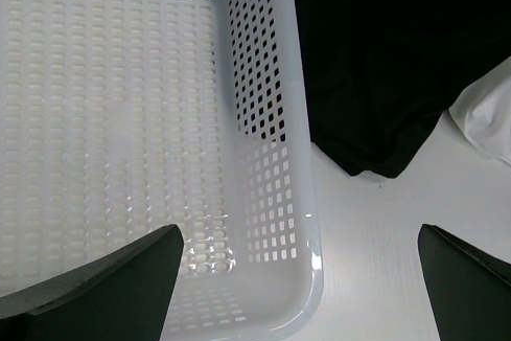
Operator: Left or right: which lateral move takes the gripper toward the basket seen at column 137, row 100?
(a) right
(b) left
Robot: (b) left
Operator: Need to move the gripper toward the black garment seen at column 409, row 16 — which way sideways should it go?
(a) right
(b) left
Robot: (a) right
Operator: Tell me if the black garment seen at column 409, row 16 is up or down from the basket seen at column 137, row 100 in this photo.
(a) up
(b) down
Robot: (a) up
Operator: Moving forward 10 inches, would the gripper's fingertips go farther than the basket seen at column 137, row 100?
(a) Yes
(b) No
Robot: (a) Yes
